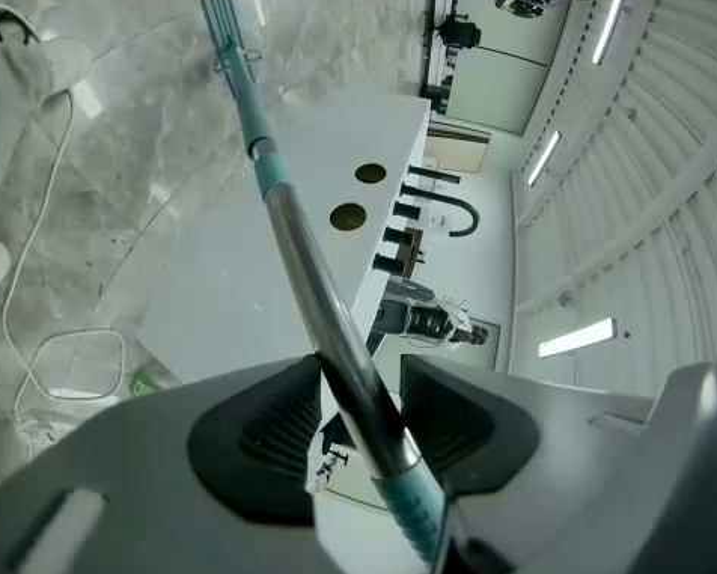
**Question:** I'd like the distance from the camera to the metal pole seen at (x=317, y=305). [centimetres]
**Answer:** 11.7

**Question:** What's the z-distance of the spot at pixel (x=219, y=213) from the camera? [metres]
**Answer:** 0.677

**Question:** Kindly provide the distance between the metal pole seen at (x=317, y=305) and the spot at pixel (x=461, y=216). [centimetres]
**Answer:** 499.4

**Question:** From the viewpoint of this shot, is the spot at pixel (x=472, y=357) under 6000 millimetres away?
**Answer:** Yes.

